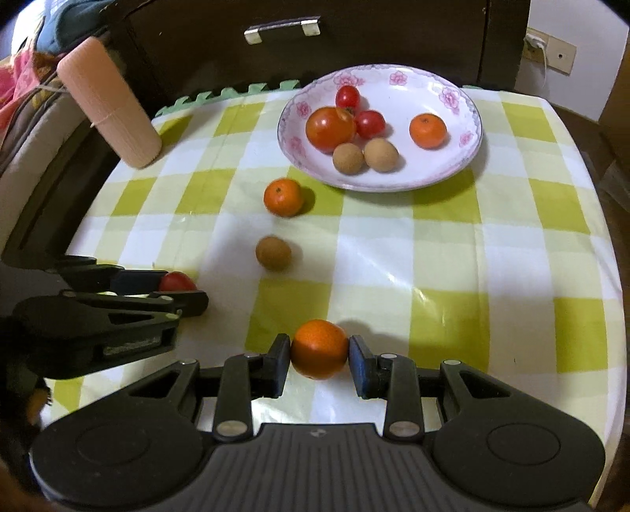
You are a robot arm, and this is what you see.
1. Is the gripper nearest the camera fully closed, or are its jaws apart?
Its jaws are apart, with a round orange item between them.
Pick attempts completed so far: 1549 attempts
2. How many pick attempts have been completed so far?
1549 attempts
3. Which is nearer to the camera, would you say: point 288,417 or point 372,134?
point 288,417
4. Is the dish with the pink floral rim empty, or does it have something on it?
It has food on it
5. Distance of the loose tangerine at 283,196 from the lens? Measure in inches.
8.9 inches
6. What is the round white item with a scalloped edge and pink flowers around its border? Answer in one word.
Plate
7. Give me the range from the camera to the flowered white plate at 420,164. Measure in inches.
9.0 inches
